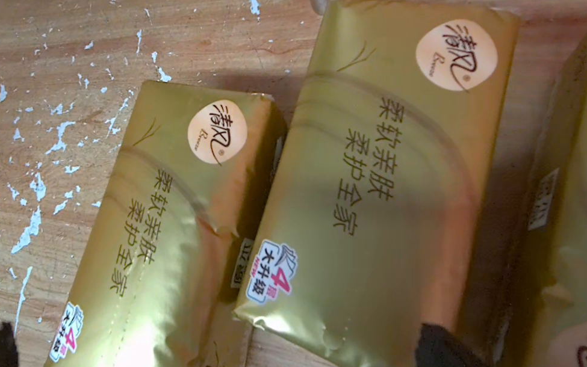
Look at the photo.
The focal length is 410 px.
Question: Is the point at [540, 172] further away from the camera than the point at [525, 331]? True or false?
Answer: True.

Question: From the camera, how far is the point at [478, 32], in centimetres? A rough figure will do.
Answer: Relative to the camera, the point at [478, 32] sits at a depth of 19cm.

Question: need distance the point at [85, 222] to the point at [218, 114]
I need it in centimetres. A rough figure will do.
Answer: The point at [218, 114] lies at a distance from the point at [85, 222] of about 16cm.

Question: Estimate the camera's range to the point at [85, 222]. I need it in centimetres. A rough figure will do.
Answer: The estimated depth of the point at [85, 222] from the camera is 29cm.

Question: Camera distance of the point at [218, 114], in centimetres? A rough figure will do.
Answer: The point at [218, 114] is at a depth of 20cm.

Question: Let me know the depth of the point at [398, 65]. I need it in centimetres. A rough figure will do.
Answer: The estimated depth of the point at [398, 65] from the camera is 19cm.

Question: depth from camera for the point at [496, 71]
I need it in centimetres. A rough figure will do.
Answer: The photo places the point at [496, 71] at a depth of 18cm.

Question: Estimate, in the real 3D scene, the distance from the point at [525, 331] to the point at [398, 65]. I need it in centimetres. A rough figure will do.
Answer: The actual distance between the point at [525, 331] and the point at [398, 65] is close to 11cm.

